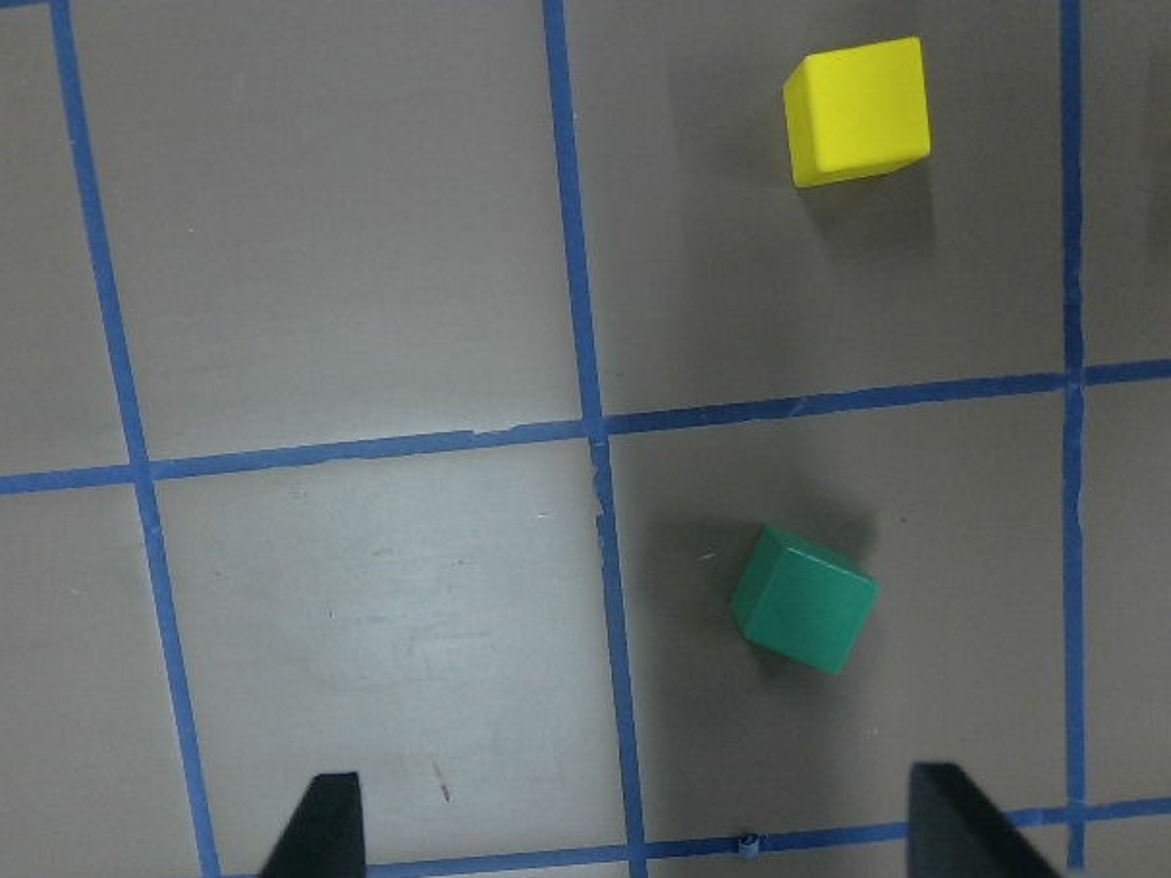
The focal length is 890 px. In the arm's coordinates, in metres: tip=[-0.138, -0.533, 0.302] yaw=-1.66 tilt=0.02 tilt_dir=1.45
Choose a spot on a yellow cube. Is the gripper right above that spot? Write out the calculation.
Yellow cube: pixel (855, 101)
Going straight down, the gripper lands at: (599, 510)
Error right in the picture ≈ 0.112 m
Error up in the picture ≈ 0.186 m
Picture right, in the arm's axes = (cos(yaw), sin(yaw)) = (cos(-1.66), sin(-1.66)) = (-0.089, -0.996)
Picture up, in the arm's axes = (-sin(yaw), cos(yaw)) = (0.996, -0.089)
Move = error right · picture right + error up · picture up = 0.112 · (-0.089, -0.996) + 0.186 · (0.996, -0.089) = (0.175, -0.128) m
Goal = tip + move = (-0.138, -0.533) + (0.175, -0.128) = (0.037, -0.661) m
Distance to move = √(0.175² + (-0.128)²) = 0.217 m
Lined up (within 0.02 m)? 0.217 ≥ 0.02, so no
